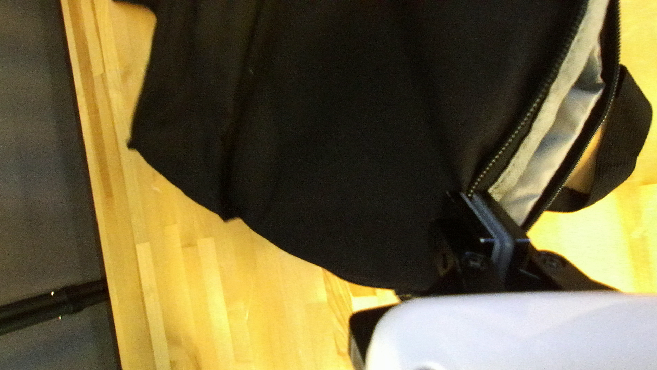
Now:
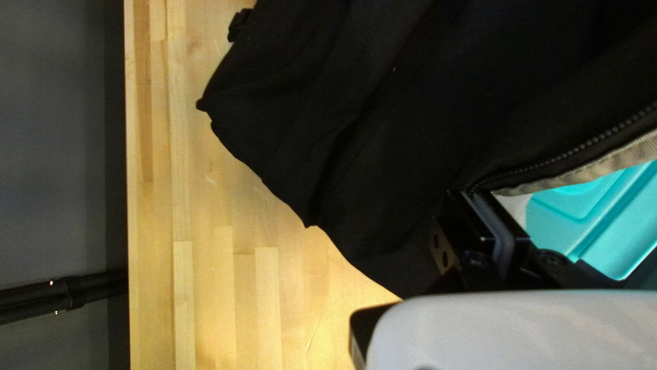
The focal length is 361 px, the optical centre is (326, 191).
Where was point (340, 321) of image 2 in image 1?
[268, 292]
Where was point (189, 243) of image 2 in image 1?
[147, 243]
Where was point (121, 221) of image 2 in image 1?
hidden
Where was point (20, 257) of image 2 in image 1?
[21, 274]
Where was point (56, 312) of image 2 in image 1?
[60, 318]
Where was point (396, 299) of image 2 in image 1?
[307, 266]
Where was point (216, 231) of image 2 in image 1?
[165, 230]
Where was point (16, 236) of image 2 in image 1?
[15, 258]
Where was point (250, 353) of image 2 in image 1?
[206, 328]
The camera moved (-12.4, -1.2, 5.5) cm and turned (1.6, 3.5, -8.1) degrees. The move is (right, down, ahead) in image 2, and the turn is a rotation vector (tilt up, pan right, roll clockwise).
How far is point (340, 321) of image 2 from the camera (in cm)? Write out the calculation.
In image 1: (268, 292)
Lens distortion: small
Without the rotation = (268, 292) rotated by (-1.6, -3.5, 8.1) degrees = (230, 293)
Parallax in x = 230 - 340 = -110 px
Pixels from centre = 230 - 326 = -96 px
Depth = (focal length * move right - pixels from centre * move ahead) / parallax = (361 * (-12.4) - (-96) * 5.5) / (-110) = (-4476.4 - (-528)) / (-110) = -3948.4 / (-110) = 35.9 cm
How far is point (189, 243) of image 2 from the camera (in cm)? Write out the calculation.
In image 1: (147, 243)
Lens distortion: small
Without the rotation = (147, 243) rotated by (-1.6, -3.5, 8.1) degrees = (111, 227)
Parallax in x = 111 - 189 = -78 px
Pixels from centre = 111 - 326 = -215 px
Depth = (focal length * move right - pixels from centre * move ahead) / parallax = (361 * (-12.4) - (-215) * 5.5) / (-78) = (-4476.4 - (-1182.5)) / (-78) = -3293.9 / (-78) = 42.2 cm
